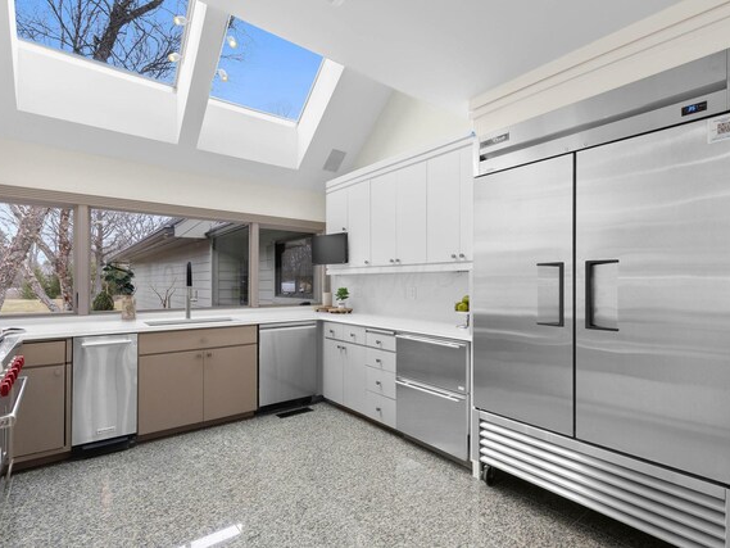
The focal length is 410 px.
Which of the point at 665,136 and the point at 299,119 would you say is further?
the point at 299,119

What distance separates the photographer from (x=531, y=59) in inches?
92.1

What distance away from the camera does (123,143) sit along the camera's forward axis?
11.9ft

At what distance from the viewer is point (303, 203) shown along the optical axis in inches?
194

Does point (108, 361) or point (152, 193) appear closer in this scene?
point (108, 361)

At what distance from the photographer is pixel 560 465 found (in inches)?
85.2

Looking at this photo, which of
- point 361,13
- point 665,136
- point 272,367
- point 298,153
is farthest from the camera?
point 298,153

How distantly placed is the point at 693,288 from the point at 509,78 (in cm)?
160

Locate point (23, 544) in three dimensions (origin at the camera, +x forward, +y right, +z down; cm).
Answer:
(201, -166, 132)

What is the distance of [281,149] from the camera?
4505 millimetres

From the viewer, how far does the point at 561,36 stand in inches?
84.4

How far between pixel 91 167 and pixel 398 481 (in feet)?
11.8

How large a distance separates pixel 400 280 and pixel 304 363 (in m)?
1.31

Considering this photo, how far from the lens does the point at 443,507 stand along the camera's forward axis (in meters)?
2.31

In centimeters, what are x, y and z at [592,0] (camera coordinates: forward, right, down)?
(190, 108, -129)

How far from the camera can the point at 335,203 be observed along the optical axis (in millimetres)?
4602

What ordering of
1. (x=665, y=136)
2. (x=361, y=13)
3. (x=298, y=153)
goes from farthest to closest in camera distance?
(x=298, y=153) → (x=361, y=13) → (x=665, y=136)

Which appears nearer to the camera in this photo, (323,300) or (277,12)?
(277,12)

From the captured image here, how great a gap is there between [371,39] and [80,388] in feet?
10.1

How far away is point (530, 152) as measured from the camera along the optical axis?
2334mm

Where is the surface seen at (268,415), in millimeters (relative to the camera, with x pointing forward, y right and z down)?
(3861, -910, 1339)

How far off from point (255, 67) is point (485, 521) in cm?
415

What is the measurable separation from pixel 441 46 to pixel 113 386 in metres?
3.28
